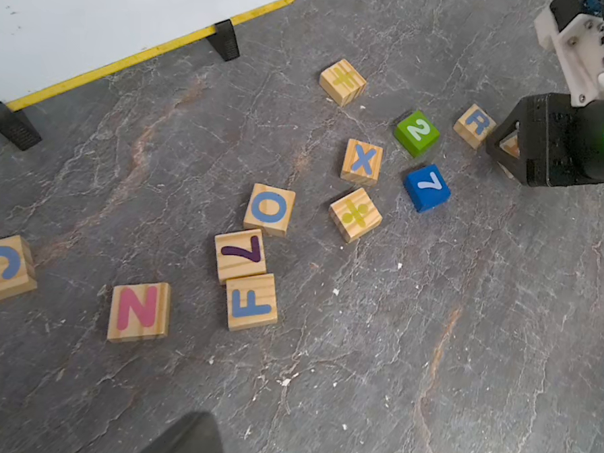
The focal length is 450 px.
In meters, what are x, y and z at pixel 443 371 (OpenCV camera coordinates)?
(0.106, 0.101, 0.330)

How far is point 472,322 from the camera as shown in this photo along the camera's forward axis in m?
0.344

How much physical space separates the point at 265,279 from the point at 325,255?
0.049 metres

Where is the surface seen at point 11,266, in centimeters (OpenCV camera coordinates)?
(-16.0, 1.9, 32.8)

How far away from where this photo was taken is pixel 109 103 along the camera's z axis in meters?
0.388

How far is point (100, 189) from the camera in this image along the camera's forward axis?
0.363 m

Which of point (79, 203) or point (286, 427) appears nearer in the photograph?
point (286, 427)

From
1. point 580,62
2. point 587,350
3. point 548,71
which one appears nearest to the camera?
point 580,62

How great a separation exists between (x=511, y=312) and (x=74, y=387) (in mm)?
296

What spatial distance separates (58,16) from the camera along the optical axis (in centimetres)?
34.3

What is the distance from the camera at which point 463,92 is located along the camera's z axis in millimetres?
426

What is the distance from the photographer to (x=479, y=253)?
1.196 ft

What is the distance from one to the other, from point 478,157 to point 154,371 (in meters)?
0.297

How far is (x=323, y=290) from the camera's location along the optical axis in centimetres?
34.7

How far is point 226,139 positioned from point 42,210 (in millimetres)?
121

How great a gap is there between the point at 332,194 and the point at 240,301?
0.346 ft

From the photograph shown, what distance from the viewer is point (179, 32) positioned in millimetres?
383

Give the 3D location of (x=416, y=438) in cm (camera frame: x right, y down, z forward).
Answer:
(8.0, 13.6, 31.4)

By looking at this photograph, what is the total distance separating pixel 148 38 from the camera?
0.374 metres

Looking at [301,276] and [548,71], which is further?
[548,71]

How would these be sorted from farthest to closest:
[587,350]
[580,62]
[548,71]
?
[548,71], [587,350], [580,62]

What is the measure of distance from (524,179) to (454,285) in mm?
99

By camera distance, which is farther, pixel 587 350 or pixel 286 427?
pixel 587 350
